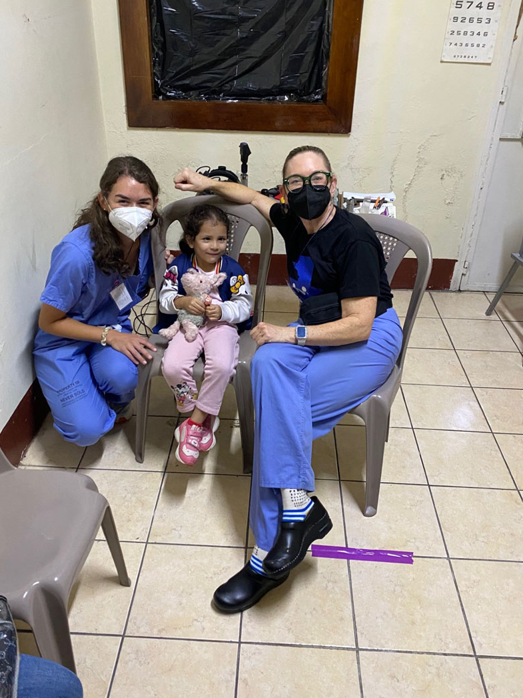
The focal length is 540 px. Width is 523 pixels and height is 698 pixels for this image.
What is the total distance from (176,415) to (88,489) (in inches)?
37.3

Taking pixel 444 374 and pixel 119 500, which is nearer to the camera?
pixel 119 500

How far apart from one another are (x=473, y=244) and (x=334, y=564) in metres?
2.28

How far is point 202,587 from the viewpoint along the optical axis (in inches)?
64.2

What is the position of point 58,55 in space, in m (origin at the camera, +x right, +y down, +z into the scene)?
(-0.88, -1.27, 2.34)

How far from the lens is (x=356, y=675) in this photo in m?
1.42

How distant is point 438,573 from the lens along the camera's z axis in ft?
5.56

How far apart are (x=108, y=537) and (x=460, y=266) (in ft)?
8.79

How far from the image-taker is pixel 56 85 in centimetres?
233

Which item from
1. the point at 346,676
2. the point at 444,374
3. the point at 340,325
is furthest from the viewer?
the point at 444,374

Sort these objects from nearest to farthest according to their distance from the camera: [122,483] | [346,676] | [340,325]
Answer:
[346,676], [340,325], [122,483]

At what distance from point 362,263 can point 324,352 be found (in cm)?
31

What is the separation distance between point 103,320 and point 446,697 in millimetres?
1601

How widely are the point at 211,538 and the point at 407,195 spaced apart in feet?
7.52

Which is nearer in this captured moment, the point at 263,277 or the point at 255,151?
the point at 263,277

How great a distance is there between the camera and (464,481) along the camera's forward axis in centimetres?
204

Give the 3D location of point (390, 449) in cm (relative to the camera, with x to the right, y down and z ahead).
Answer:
(52, 40, 219)

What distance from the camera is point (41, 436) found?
2.19 m

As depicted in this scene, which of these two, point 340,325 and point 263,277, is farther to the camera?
point 263,277

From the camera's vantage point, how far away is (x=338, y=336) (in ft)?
5.52

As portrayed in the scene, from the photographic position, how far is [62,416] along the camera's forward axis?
1.95 metres

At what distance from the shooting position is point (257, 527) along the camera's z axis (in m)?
1.60

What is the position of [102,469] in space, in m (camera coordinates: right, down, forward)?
(-0.60, 0.45, 2.04)
